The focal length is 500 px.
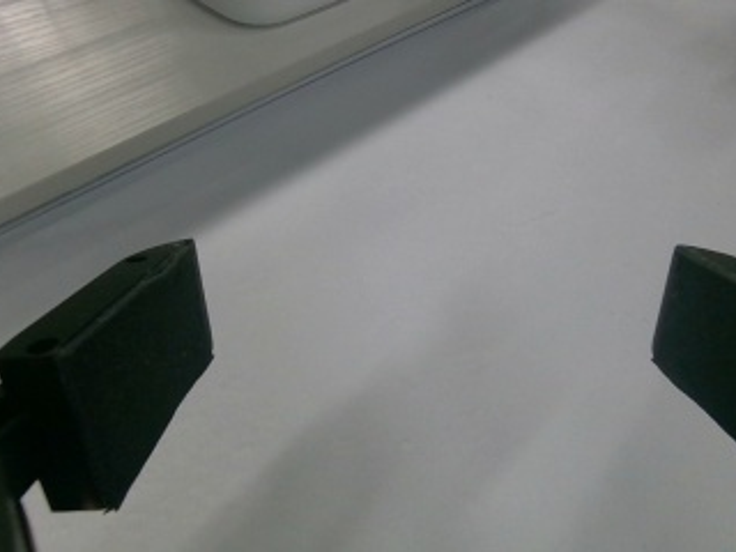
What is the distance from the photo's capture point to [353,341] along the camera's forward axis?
6.44 inches

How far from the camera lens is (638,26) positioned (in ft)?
0.952

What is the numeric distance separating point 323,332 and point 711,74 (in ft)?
0.865

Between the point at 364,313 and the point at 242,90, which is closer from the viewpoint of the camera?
the point at 364,313

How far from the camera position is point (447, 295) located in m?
0.175

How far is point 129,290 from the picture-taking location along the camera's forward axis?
3.00 inches

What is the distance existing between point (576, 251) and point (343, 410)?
0.355 feet

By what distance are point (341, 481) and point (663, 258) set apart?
148mm

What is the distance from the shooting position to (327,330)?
166 millimetres

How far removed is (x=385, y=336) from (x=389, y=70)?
151mm

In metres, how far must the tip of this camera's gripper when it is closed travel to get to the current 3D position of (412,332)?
0.058

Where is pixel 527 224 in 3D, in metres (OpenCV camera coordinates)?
(0.064, -0.021, 0.196)

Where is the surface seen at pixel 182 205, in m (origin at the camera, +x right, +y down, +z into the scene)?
(-0.070, -0.027, 0.194)

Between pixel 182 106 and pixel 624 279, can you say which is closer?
pixel 624 279

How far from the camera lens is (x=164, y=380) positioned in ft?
0.270

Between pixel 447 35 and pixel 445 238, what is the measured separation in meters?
0.144

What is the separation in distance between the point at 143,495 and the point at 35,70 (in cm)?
18.1

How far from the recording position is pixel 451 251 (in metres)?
0.187

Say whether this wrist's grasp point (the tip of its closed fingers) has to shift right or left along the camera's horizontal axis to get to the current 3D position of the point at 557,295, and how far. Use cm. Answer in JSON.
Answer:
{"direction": "right", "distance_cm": 5.2}

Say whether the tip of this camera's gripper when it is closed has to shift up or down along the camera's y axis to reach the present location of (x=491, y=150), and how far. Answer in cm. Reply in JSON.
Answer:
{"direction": "up", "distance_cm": 5.8}

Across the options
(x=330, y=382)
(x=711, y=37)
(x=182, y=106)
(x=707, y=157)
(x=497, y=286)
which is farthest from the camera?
(x=711, y=37)

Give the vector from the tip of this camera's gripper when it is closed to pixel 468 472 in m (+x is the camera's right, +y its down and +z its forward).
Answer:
(0.012, 0.054, 0.030)

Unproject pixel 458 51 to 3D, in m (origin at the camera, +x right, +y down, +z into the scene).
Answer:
(0.049, -0.119, 0.263)

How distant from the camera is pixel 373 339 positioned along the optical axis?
0.165 meters

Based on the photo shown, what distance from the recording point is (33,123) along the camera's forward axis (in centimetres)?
19.4

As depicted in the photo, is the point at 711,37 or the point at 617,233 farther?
the point at 711,37

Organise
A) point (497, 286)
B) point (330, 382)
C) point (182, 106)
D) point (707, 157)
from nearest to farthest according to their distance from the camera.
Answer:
1. point (330, 382)
2. point (497, 286)
3. point (182, 106)
4. point (707, 157)
